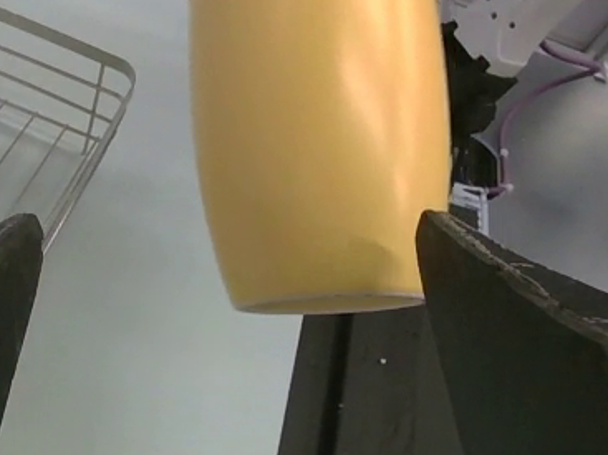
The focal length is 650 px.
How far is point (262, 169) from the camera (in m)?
0.17
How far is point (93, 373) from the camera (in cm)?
47.2
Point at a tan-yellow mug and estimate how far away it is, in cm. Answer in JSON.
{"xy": [322, 110], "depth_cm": 17.4}
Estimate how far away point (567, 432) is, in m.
0.08
